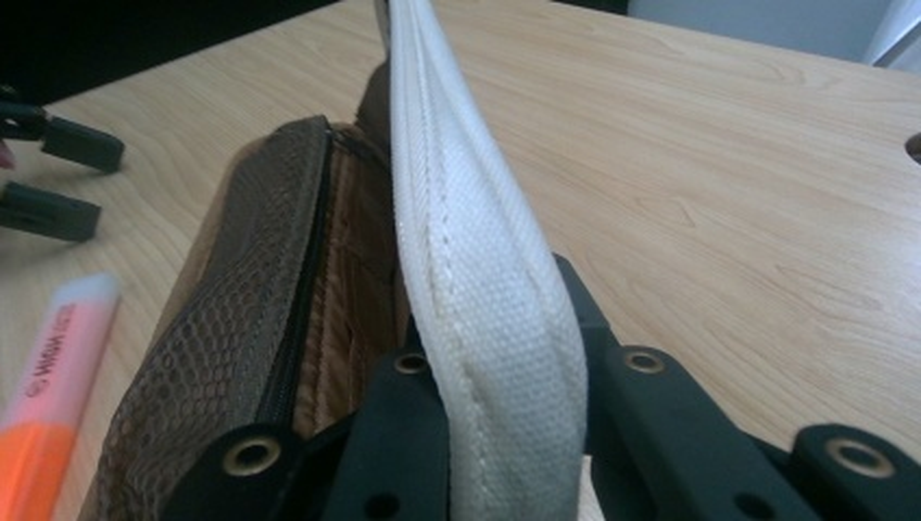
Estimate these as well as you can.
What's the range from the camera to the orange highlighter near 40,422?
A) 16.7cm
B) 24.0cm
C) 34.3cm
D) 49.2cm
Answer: A)
